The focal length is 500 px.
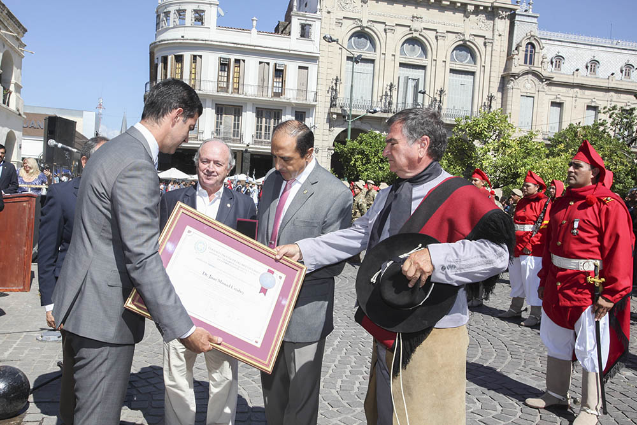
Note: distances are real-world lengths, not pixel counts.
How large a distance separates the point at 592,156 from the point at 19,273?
264 inches

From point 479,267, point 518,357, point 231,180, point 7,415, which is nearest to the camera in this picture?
point 479,267

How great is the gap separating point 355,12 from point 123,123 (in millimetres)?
50205

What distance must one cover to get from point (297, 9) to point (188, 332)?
52719 millimetres

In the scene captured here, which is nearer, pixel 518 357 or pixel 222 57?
pixel 518 357

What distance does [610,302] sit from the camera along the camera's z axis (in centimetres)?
417

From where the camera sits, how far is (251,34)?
1582 inches

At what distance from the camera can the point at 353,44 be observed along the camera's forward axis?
138ft

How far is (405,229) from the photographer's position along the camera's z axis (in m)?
2.64

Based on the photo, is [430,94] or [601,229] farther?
[430,94]

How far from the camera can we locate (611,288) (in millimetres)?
4172

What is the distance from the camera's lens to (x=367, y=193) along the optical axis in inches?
595

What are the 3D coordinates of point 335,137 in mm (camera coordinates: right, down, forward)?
(1425, -6343, 42594)

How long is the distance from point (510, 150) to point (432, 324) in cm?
2702

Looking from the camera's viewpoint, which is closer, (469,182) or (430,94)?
(469,182)

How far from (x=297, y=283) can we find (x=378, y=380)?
0.70m

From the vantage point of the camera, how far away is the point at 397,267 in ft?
8.07

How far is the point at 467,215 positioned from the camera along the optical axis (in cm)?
250

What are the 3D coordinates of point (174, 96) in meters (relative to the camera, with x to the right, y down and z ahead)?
(-0.74, -0.59, 2.59)

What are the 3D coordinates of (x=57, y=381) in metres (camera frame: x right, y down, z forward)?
(-2.46, 1.59, 4.75)

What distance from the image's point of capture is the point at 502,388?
16.8ft

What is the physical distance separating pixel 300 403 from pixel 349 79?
136 feet

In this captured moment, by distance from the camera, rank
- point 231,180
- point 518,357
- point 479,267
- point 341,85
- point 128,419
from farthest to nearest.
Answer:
point 341,85 > point 231,180 > point 518,357 > point 128,419 > point 479,267
